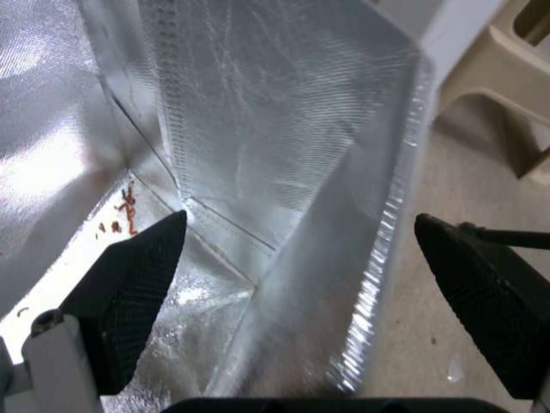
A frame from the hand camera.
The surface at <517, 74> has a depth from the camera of 373 millimeters.
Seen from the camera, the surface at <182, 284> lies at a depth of 293 millimeters.
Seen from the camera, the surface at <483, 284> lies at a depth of 82 millimeters.
